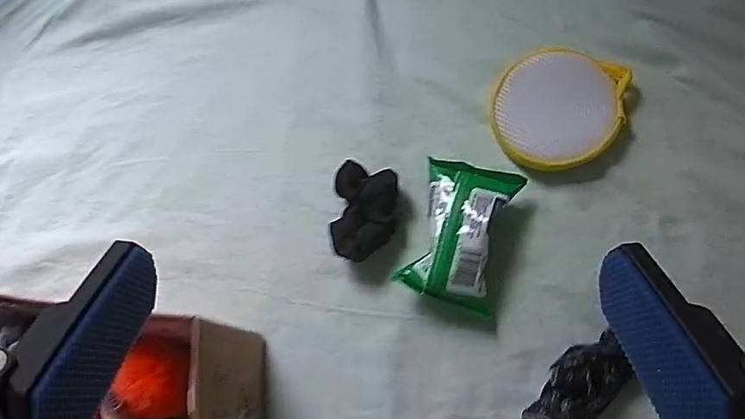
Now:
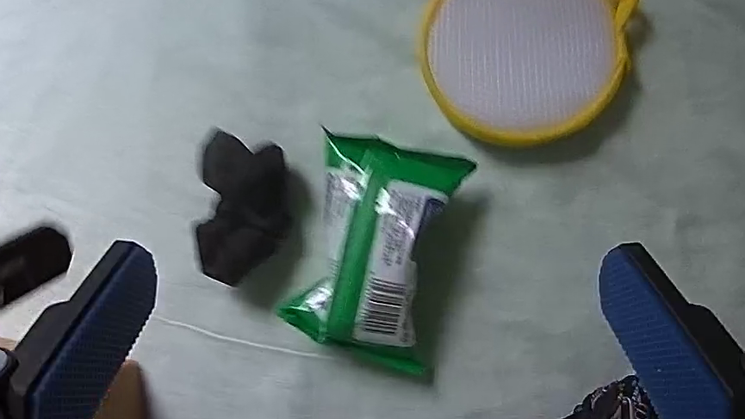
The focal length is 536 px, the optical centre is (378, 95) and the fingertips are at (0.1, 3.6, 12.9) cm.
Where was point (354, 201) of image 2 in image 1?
[447, 202]
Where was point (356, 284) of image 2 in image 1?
[449, 252]
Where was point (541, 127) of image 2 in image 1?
[567, 158]
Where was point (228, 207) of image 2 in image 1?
[357, 210]
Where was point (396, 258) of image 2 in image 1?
[476, 233]
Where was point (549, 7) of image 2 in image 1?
[572, 83]
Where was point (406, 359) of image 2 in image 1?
[479, 308]
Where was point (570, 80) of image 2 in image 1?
[586, 128]
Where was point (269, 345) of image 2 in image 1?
[376, 311]
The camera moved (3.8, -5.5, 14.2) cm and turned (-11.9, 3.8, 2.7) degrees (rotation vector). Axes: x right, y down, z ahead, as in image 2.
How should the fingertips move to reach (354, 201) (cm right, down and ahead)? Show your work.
In image 1: (447, 202)
Lens distortion: small
Corrected for the turn = (447, 202) rotated by (11.9, -3.8, -2.7) degrees = (412, 87)
Disparity in y = 87 - 201 = -114 px
Pixels from centre = 87 - 95 = -8 px
Depth = (focal length · move down - pixels from centre · move ahead) / disparity = (536 · (-5.5) - (-8) · 14.2) / (-114) = (-2948 - (-113.6)) / (-114) = -2834.4 / (-114) = 24.9 cm
Right of the camera = (x - centre x) · depth / focal length = (354 - 378) · 24.9 / 536 = -1.1 cm
Down from the camera = (y - centre y) · depth / focal length = (201 - 95) · 24.9 / 536 = 4.9 cm
From the fingertips = (right, down, depth) - fingertips = (-1.1, 4.9, 24.9) - (0.1, 3.6, 12.9) = (-1.2, 1.3, 12.0) cm
Would the fingertips close on that exact spot? no
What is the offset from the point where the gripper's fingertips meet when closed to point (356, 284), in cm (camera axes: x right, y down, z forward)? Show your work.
In image 1: (449, 252)
Lens distortion: small
Corrected for the turn = (449, 252) rotated by (11.9, -3.8, -2.7) degrees = (415, 133)
Disparity in y = 133 - 284 = -151 px
Pixels from centre = 133 - 95 = 38 px
Depth = (focal length · move down - pixels from centre · move ahead) / disparity = (536 · (-5.5) - 38 · 14.2) / (-151) = (-2948 - 539.6) / (-151) = -3487.6 / (-151) = 23.1 cm
Right of the camera ≈ -1.0 cm
Down from the camera ≈ 8.5 cm
From the fingertips = (right, down, depth) - fingertips = (-1.0, 8.5, 23.1) - (0.1, 3.6, 12.9) = (-1.1, 4.9, 10.2) cm
Would the fingertips close on that exact spot? no
